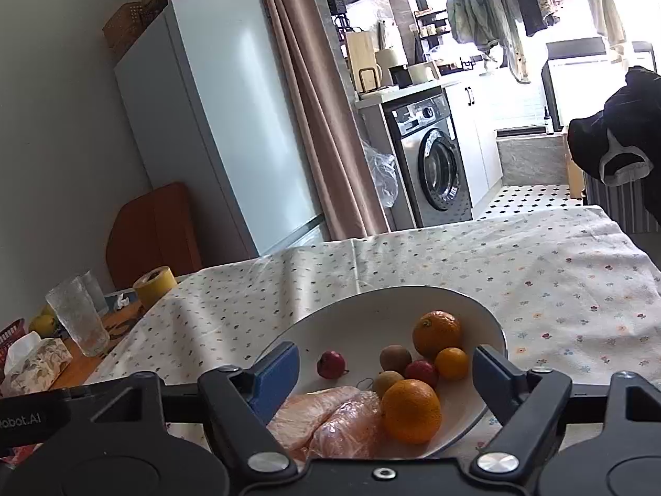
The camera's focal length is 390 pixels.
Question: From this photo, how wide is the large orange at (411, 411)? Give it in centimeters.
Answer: 3.7

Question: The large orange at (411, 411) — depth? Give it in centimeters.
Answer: 22.4

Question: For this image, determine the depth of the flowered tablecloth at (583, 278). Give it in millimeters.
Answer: 353

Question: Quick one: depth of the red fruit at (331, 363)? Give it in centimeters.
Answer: 31.5

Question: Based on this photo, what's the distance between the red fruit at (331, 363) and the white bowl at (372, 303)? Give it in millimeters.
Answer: 76

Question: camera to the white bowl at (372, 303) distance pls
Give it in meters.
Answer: 0.367

